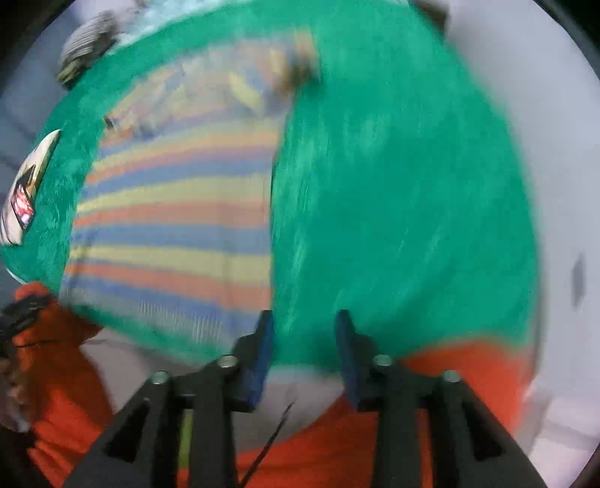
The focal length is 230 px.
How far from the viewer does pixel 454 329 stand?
0.197 m

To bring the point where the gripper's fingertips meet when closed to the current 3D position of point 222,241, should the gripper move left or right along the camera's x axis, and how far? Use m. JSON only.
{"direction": "left", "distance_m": 0.084}

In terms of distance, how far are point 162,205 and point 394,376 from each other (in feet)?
0.943

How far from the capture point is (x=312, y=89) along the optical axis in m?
0.270

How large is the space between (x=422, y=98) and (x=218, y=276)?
0.374m

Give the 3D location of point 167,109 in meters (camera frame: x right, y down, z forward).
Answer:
(-0.235, -0.255, 0.286)

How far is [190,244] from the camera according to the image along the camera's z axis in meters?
0.230

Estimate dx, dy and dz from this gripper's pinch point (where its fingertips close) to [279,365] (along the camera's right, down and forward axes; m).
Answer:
(-0.024, 0.067, 0.076)

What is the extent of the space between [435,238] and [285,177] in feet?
0.576

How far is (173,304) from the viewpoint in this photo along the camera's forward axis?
0.220 metres

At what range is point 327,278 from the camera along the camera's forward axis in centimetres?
21.8

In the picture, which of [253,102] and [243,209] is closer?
[243,209]

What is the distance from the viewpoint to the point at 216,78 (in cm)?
28.9

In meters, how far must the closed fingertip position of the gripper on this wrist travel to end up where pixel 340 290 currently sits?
0.092

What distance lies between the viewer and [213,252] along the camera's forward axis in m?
0.226

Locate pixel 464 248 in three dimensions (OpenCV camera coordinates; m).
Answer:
(0.177, -0.010, 0.209)

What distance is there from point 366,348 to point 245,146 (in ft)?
0.837

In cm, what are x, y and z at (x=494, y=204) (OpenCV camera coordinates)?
(24.6, -6.8, 21.5)

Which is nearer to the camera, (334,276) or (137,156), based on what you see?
(334,276)

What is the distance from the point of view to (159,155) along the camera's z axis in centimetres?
26.1

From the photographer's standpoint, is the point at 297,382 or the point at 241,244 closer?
the point at 241,244

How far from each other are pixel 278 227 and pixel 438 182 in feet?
0.633

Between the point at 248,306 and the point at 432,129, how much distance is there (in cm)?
32.0

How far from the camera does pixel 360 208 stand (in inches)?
9.04

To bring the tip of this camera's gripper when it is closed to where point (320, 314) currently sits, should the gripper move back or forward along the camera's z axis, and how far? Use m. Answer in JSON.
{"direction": "forward", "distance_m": 0.082}
